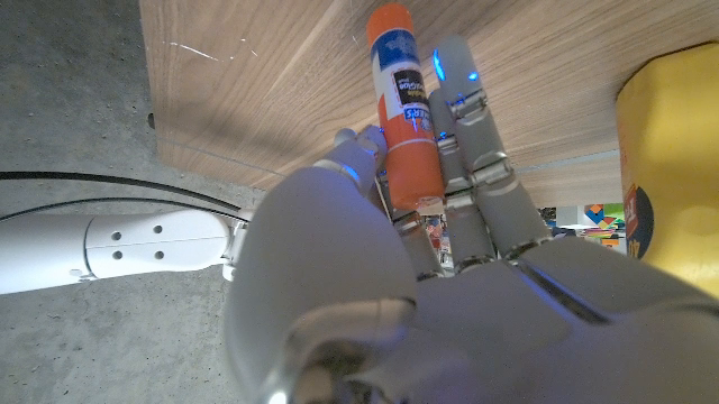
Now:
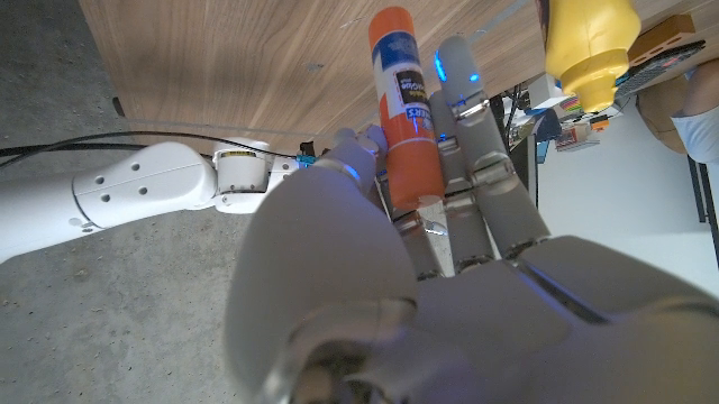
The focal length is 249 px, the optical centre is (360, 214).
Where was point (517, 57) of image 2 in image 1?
[560, 191]
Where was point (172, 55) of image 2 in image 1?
[222, 108]
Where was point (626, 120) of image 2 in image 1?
hidden
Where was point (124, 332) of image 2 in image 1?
[75, 348]
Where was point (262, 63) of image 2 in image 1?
[309, 135]
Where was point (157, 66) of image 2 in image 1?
[204, 112]
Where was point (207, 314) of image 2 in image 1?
[172, 346]
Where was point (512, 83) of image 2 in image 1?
[546, 206]
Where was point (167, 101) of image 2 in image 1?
[203, 136]
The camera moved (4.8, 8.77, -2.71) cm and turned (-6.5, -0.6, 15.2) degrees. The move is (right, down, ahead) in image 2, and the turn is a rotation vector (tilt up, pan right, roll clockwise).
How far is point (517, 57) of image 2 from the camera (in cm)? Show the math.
In image 1: (560, 191)
Lens distortion: small, but non-square pixels can throw off triangulation
Depth by eye ≈ 47.3 cm
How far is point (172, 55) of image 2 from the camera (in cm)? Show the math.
In image 1: (222, 108)
Lens distortion: small, but non-square pixels can throw off triangulation
Depth by eye ≈ 33.7 cm
